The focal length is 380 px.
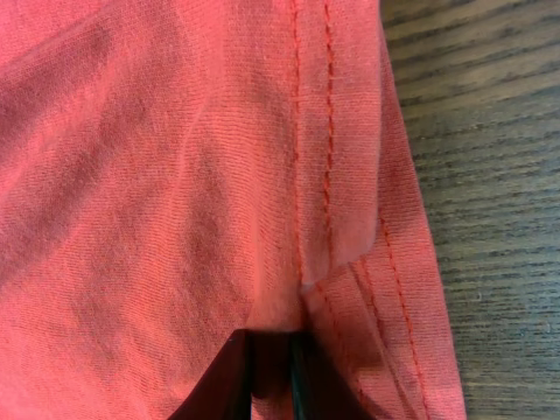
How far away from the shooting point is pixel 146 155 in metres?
0.099

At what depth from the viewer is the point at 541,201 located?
0.075 meters

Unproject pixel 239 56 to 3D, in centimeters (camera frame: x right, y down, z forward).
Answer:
(-0.9, -3.4, 8.3)

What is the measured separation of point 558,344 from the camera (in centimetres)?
8.1

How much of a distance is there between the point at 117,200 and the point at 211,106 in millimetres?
39

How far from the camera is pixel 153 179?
100 mm

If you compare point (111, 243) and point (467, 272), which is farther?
point (111, 243)

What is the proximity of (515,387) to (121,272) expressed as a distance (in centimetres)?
10.6

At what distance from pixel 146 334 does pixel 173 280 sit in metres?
0.023

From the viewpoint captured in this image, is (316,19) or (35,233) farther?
(35,233)

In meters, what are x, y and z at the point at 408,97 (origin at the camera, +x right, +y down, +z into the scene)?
(0.026, -0.023, 0.076)

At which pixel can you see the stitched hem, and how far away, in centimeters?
(317, 175), 8.5 centimeters

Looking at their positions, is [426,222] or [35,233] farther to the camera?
[35,233]

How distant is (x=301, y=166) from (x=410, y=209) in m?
0.026

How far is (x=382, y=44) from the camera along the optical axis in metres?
0.075

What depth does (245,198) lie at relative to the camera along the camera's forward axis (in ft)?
0.304

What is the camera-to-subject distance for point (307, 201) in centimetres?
8.6

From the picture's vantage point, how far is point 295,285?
9.1cm
